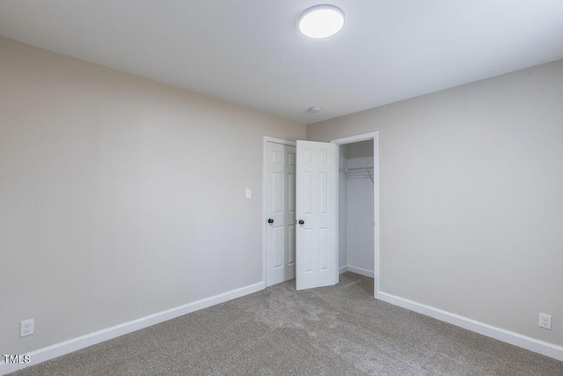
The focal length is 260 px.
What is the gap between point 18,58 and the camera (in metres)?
1.89

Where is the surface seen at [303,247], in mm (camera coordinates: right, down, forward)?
(309, 824, 3539)

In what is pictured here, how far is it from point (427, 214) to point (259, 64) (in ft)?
7.58

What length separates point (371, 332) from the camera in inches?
95.3

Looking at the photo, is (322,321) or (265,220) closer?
(322,321)

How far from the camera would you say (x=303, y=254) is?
353 centimetres

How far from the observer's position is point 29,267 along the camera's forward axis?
1.93m

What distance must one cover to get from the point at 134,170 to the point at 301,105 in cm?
202

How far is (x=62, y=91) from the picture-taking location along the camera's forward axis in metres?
2.06

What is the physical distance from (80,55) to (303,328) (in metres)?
3.08

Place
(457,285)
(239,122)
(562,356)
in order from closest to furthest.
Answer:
(562,356) < (457,285) < (239,122)

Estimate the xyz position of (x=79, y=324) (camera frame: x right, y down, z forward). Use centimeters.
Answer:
(-168, 113, 214)

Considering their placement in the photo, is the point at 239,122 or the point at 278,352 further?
the point at 239,122

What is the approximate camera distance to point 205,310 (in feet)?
9.32

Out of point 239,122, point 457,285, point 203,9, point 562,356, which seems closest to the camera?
point 203,9

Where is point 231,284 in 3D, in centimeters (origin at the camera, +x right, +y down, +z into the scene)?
(-61, 119, 316)

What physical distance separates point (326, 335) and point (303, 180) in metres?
1.88

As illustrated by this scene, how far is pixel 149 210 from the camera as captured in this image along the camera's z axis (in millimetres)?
2531

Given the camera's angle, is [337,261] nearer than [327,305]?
No

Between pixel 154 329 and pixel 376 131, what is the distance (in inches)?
129

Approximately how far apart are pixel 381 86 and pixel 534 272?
2125 millimetres

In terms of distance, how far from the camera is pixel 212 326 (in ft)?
8.26

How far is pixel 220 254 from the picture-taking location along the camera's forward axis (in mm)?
3062
